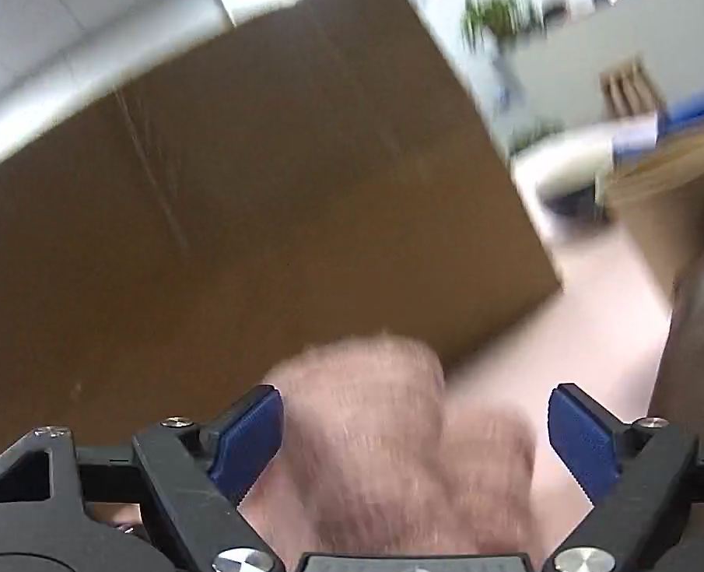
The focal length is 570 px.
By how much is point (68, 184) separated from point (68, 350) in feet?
0.325

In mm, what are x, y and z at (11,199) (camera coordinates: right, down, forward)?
(-209, -49, 307)

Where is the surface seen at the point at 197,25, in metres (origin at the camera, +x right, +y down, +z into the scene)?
(-1.135, -1.819, 3.724)

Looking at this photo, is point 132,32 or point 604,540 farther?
point 132,32

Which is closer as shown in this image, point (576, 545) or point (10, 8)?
point (576, 545)

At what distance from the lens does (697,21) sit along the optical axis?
2.846 meters

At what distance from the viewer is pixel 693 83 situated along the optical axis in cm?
292.2

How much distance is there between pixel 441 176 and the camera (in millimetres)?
373

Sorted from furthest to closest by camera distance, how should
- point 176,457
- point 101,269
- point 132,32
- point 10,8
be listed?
point 132,32
point 10,8
point 101,269
point 176,457

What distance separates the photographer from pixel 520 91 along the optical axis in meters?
3.182

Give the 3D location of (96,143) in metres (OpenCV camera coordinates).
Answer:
(-0.155, -0.083, 0.319)

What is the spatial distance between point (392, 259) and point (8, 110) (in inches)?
162.03

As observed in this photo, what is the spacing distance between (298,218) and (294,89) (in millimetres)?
81

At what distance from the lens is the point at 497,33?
333.2 cm

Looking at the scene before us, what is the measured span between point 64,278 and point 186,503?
0.955ft

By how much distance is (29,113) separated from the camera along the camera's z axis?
3484 mm

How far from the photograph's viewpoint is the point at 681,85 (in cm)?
293.4

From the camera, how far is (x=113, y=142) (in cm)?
32.2

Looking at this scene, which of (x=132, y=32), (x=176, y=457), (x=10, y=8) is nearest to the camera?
(x=176, y=457)

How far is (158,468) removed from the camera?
0.082 meters

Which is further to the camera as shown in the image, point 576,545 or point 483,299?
point 483,299

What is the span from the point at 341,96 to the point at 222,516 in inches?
12.65

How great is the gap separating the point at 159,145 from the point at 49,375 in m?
0.156
